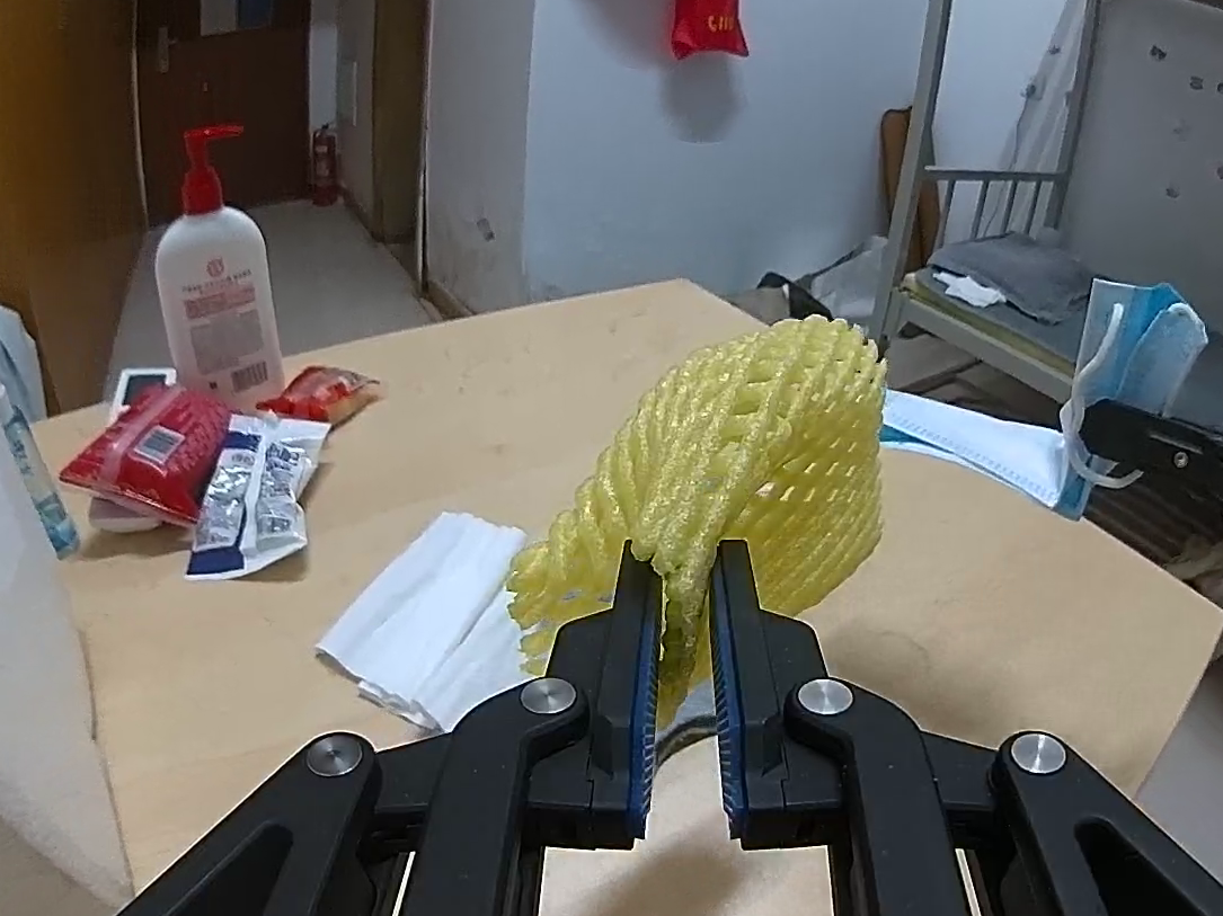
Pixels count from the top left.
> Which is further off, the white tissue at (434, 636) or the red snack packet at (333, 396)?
the red snack packet
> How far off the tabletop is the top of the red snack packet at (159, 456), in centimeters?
5.8 centimetres
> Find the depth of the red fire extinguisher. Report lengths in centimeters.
339.3 centimetres
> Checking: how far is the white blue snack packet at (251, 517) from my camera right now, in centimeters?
31.6 centimetres
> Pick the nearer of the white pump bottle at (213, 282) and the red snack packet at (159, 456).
the red snack packet
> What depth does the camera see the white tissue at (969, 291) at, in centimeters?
155.9 centimetres
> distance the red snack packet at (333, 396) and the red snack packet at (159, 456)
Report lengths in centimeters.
13.3 centimetres
